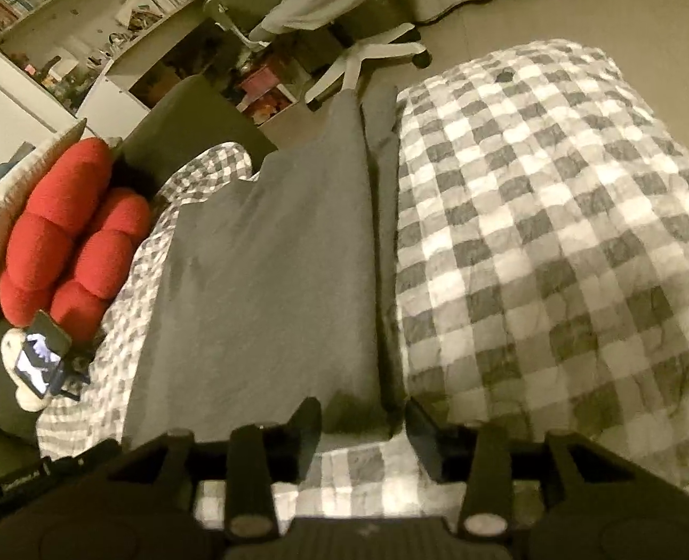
How far away from the viewer does the point at (435, 143) sit (inches)? Reply in plain English.
Seen from the camera, the point at (435, 143) lies at a depth of 10.2 inches.
Estimate the distance from the camera to the point at (305, 387). Answer in inches. Reply in plain English.
By my estimate, the point at (305, 387) is 7.1 inches from the camera.
What depth would a depth sensor at the camera report for the point at (635, 168) (inches)? Reply in plain English.
The distance from the camera to the point at (635, 168) is 6.2 inches.
How far is the point at (305, 387) located from the point at (635, 168) (inches)? Reply in plain English.
The straight-line distance between the point at (305, 387) and the point at (635, 168) is 7.9 inches.
